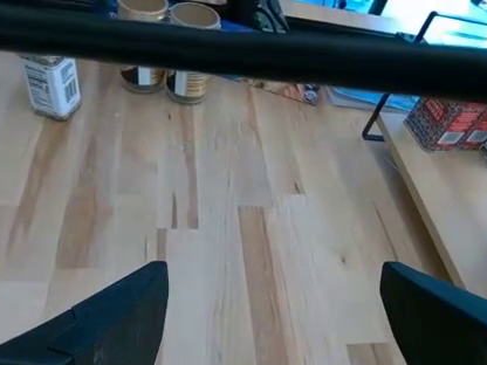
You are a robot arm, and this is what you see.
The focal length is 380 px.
Question: Suppose the white-lidded spice jar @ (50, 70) stays put and the gripper edges right from the camera's view. Does the gap between them shrink?
Answer: no

Question: Suppose two copies of the white-lidded spice jar slid sideways at the same speed in opposite directions. Which way, left or right, is the one that exits the photo last going?
Answer: right

